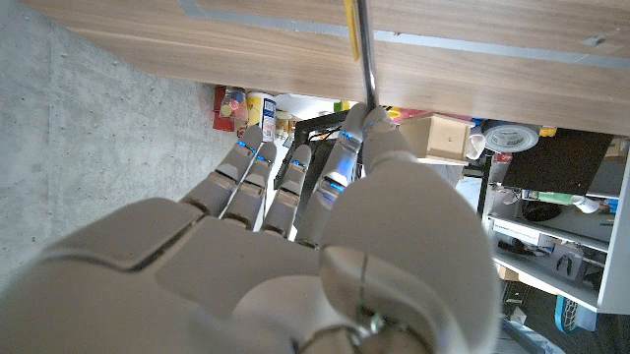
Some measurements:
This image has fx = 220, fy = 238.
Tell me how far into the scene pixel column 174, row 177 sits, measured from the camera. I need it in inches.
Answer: ~25.4 in
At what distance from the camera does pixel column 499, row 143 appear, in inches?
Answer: ~28.6 in
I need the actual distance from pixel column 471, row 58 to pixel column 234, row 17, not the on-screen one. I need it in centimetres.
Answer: ~28.9 cm
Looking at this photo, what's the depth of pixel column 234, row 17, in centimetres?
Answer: ~24.7 cm
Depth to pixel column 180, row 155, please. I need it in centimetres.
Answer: ~66.3 cm
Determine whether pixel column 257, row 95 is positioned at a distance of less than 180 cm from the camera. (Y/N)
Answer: Y
